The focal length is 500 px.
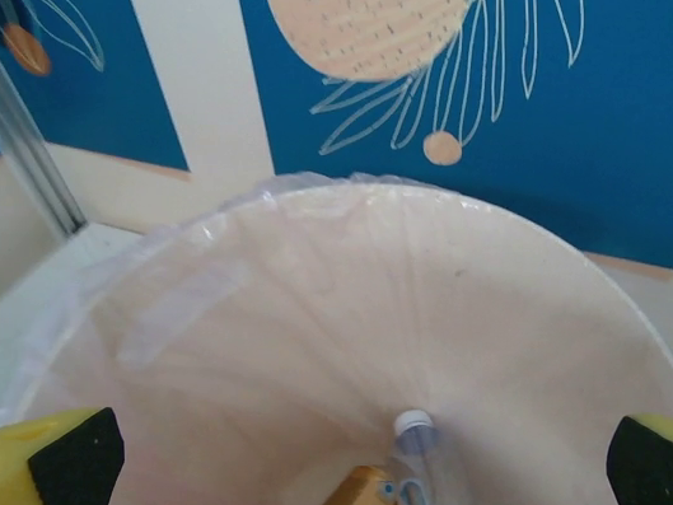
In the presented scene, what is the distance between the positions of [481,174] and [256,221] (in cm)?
25.2

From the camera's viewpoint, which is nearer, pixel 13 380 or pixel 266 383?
pixel 13 380

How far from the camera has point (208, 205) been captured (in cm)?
65.4

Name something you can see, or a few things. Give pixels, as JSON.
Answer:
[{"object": "clear capped bottle", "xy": [416, 442]}]

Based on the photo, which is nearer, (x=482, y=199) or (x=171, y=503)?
(x=171, y=503)

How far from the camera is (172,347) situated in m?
0.291

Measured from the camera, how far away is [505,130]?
0.420 meters

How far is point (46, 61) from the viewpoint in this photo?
0.598m

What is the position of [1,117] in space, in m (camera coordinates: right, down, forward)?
(-0.440, -0.177, 0.672)

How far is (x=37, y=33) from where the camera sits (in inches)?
22.57

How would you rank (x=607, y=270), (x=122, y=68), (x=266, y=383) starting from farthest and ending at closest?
(x=122, y=68), (x=607, y=270), (x=266, y=383)

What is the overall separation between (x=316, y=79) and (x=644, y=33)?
265mm

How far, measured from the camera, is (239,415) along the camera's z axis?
1.120 ft

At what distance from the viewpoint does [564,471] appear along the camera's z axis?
0.249 metres

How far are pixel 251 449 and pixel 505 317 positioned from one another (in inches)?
7.93

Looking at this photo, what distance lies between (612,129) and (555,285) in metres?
0.215

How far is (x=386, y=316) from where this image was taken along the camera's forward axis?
1.106 ft

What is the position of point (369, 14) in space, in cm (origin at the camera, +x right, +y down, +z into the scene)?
(2.7, -19.2, 40.2)
